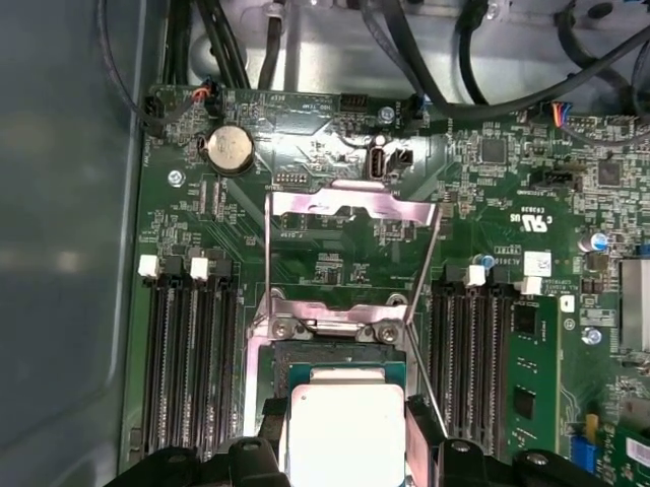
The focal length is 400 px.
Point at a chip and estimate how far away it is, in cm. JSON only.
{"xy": [522, 398], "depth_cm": 16.6}
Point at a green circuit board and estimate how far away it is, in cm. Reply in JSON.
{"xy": [520, 192], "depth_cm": 19.0}
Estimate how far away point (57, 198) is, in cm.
12.5
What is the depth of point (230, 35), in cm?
19.6
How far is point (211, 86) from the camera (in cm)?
16.9
